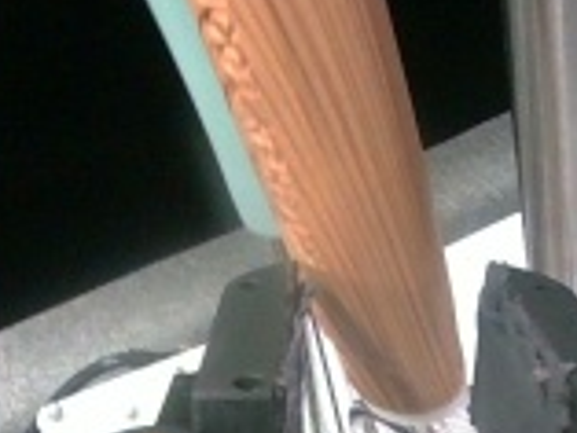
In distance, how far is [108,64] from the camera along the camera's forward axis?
1200 millimetres

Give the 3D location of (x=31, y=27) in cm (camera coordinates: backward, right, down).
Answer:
(-113.0, -35.0, -25.6)

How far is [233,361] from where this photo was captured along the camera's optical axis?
0.265 feet

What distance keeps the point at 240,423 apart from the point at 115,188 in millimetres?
1268

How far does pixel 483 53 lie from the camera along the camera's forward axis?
1419 mm

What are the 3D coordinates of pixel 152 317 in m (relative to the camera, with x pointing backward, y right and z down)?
(-1.566, -0.266, 0.201)

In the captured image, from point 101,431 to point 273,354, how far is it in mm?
236

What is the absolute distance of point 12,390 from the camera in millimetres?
1517

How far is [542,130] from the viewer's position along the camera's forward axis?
0.482 ft

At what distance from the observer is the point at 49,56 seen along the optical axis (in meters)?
1.162

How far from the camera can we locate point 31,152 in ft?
4.010

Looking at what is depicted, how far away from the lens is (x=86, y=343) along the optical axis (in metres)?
1.564

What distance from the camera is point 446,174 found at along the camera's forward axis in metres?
1.586

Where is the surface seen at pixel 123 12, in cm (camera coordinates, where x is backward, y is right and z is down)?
(-117.0, -23.3, -28.5)
